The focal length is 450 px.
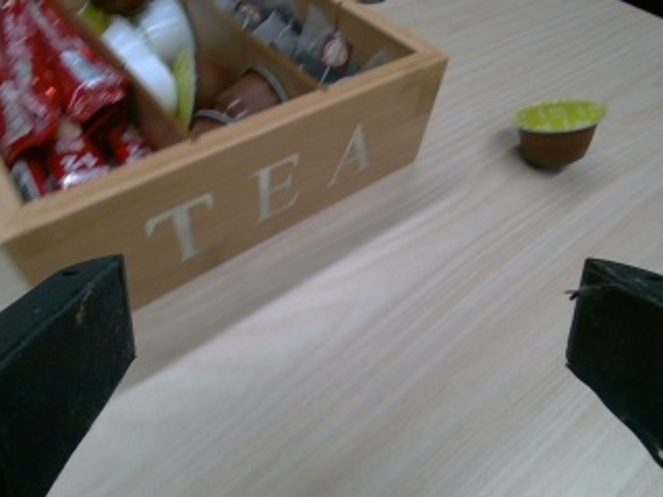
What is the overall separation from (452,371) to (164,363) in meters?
0.13

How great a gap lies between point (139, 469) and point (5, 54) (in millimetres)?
195

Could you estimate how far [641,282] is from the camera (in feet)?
0.26

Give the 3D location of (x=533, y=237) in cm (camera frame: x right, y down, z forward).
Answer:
(12.0, -0.7, 27.4)

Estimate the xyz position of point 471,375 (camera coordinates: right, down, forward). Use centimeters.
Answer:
(6.5, 6.0, 21.4)

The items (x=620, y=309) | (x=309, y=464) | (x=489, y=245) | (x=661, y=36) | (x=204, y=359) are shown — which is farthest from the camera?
(x=661, y=36)

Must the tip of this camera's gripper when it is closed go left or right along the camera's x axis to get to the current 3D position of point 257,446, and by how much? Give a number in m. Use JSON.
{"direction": "left", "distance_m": 0.034}

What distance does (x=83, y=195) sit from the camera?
15.9cm

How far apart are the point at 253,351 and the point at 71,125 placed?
0.13 metres

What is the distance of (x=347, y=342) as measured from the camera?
0.712ft

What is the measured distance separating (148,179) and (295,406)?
113mm

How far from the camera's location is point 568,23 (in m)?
0.47

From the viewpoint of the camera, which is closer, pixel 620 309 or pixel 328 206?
pixel 620 309

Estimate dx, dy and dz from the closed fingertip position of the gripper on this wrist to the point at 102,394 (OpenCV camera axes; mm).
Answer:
(-45, 19, -36)

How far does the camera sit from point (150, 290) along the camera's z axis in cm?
21.2

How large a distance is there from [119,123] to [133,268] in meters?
0.08

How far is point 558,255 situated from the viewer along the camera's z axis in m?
0.27

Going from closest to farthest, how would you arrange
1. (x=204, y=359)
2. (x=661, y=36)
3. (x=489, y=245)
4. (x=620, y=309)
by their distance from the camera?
(x=620, y=309), (x=204, y=359), (x=489, y=245), (x=661, y=36)

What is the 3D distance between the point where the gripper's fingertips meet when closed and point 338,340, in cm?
11.0

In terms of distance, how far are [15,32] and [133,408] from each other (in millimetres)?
191

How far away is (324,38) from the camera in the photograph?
0.28m

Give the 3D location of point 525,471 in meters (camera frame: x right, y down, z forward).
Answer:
(0.080, 0.093, 0.190)

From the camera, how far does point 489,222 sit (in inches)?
10.93

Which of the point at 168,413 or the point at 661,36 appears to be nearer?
the point at 168,413

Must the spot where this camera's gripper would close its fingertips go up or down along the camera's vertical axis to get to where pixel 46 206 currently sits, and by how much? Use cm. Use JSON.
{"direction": "up", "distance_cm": 2.3}

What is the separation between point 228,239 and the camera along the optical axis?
22.5 centimetres

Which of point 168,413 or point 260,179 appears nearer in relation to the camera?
point 168,413
